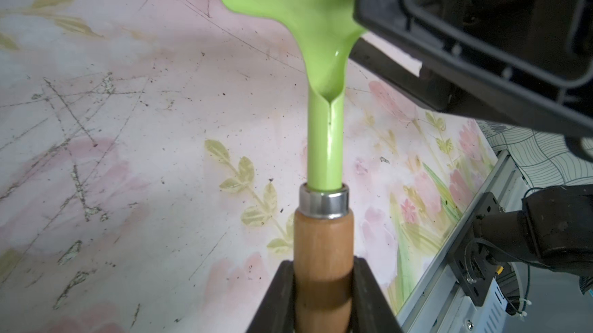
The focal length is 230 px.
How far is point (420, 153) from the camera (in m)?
0.367
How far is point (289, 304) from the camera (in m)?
0.064
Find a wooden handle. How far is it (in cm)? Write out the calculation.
Location: (323, 262)
Edge pixels: (295, 281), (351, 281)
Span in pixels = 351 − 295 = 56 px
Real span ≈ 1.7 cm
Depth = focal length × real span / span in pixels = 230 × 1.7 / 56 = 7.0 cm
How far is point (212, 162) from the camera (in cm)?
19.8
